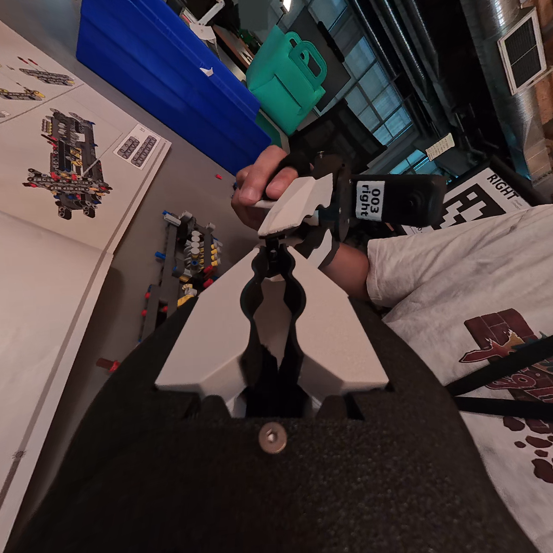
The range from the camera to the single red pin at (x=108, y=364) is 13.9 cm.
The blue plastic bin at (x=167, y=77) appears at a camera distance of 33.3 cm.
Of pixel (x=84, y=57) and the open instruction booklet at (x=75, y=167), the camera is closer to the open instruction booklet at (x=75, y=167).
